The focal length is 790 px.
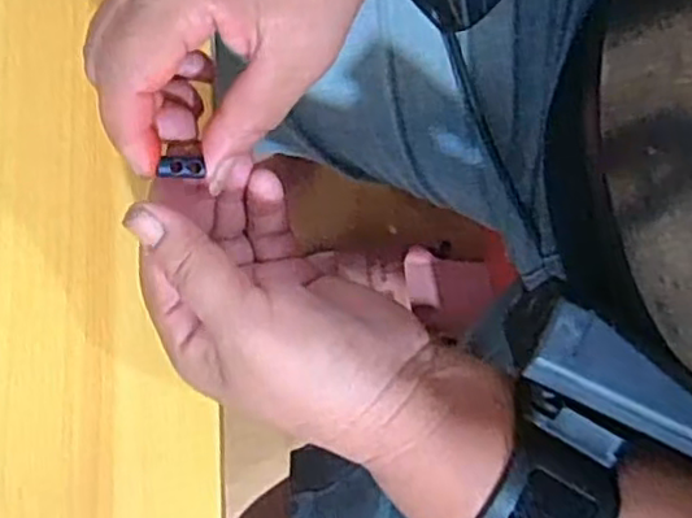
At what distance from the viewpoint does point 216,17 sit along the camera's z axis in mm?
243

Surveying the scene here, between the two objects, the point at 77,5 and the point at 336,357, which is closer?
the point at 336,357

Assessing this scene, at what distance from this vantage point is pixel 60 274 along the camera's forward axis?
13.78 inches

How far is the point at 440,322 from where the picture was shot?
816mm

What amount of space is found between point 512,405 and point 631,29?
144 mm

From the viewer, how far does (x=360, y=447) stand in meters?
0.27

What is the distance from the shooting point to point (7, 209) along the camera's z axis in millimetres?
351

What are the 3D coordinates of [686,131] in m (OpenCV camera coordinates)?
(0.112, -0.044, 0.275)

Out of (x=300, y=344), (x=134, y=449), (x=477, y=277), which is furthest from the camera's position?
(x=477, y=277)

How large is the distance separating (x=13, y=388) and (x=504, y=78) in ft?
0.95

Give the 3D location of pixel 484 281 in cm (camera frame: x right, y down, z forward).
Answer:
(13.6, 1.9, 82.2)

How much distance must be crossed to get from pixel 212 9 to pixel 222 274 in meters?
0.09

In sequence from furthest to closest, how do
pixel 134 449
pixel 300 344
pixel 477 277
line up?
pixel 477 277 > pixel 134 449 > pixel 300 344

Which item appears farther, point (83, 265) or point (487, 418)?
point (83, 265)

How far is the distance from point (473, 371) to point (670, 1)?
5.87 inches

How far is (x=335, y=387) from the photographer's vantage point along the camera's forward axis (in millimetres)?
261

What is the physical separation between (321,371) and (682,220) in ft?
0.43

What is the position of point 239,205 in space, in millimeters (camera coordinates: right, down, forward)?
(-43, -22, 315)

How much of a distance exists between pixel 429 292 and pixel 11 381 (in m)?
0.52

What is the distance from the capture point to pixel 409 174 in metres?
0.48

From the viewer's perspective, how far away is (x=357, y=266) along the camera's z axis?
783 mm

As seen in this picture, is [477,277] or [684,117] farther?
[477,277]

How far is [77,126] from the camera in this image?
0.35 m
